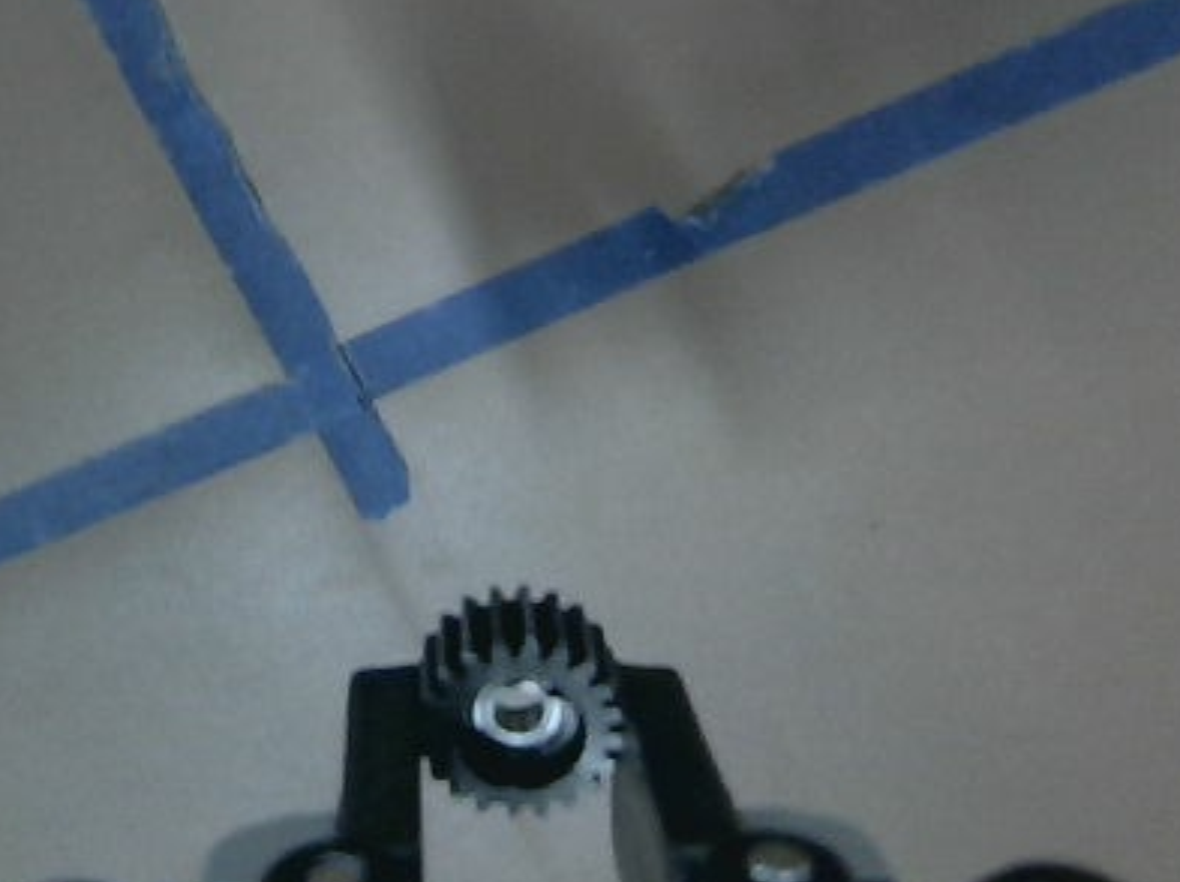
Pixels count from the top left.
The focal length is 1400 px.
How far from the camera would you say the gear is? Roughly is fine.
It's about 6 inches away.
